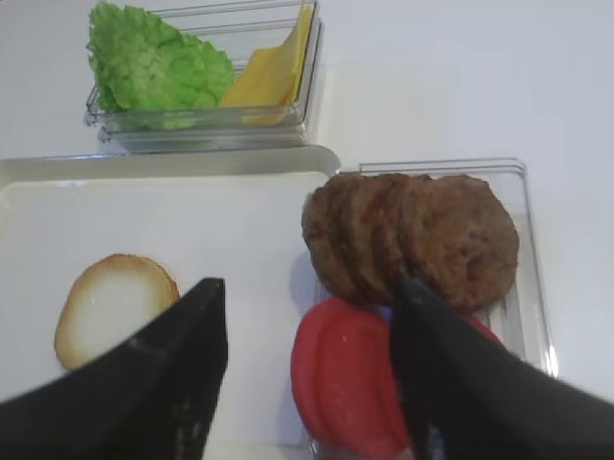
The distance between the lens and the spot at pixel column 543, row 224 is 35.9 cm.
The 3D distance between the spot at pixel column 139, row 268 and the lettuce at column 152, row 69 comes to 19.2 cm.
In the depth comparison of the lettuce at column 152, row 69 and the spot at pixel column 610, row 350, the closer one is the spot at pixel column 610, row 350.
The spot at pixel column 139, row 268 has a depth from the camera of 39.5 cm.
By my estimate, the spot at pixel column 561, row 190 is 36.9 cm from the camera.
From where the picture was taken, the spot at pixel column 48, row 299 is about 42.2 cm away.
